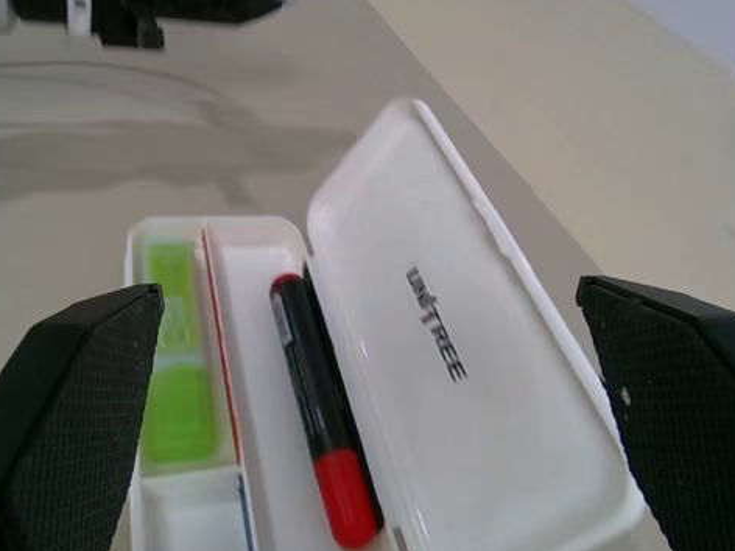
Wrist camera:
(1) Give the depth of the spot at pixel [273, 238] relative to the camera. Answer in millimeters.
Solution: 321 mm
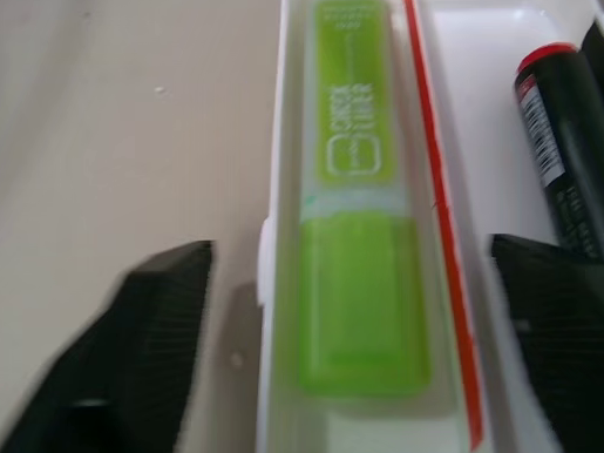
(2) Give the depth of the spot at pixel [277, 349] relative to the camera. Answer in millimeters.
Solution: 103 mm
